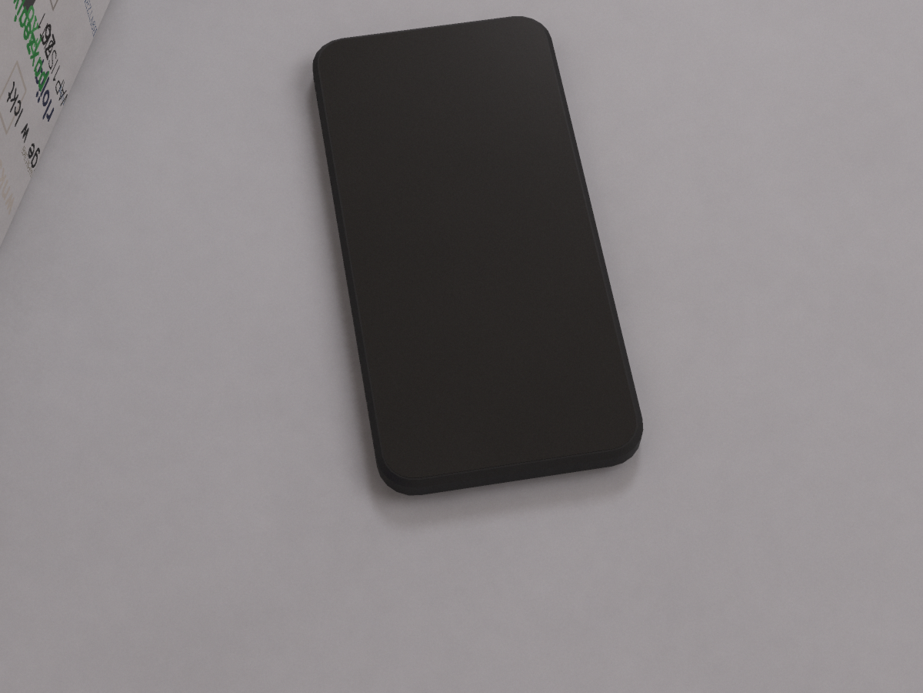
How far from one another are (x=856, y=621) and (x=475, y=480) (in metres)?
0.10

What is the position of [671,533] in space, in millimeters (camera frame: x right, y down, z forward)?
(55, 49, 511)

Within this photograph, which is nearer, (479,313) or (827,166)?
(479,313)

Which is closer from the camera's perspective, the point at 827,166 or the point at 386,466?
the point at 386,466

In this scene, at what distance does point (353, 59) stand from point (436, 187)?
5.1 cm

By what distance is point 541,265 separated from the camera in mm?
540

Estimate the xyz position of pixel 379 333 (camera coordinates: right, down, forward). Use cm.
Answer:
(-2.2, -0.3, 52.9)

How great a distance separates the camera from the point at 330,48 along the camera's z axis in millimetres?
575

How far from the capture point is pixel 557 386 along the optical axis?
0.52m

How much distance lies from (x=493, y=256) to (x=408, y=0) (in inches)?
3.94

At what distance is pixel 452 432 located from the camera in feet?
1.69

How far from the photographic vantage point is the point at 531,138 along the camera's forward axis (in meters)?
0.56

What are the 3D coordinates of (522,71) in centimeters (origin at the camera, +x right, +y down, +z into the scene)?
(1.8, -8.1, 57.2)

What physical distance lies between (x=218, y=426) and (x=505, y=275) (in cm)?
8.9

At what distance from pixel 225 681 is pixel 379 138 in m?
0.17

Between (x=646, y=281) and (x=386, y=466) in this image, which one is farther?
(x=646, y=281)

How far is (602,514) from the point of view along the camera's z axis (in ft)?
1.68

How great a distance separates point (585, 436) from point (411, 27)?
150 mm

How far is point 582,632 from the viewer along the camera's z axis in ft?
1.63

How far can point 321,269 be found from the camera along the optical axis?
21.59 inches

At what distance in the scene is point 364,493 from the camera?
1.690ft
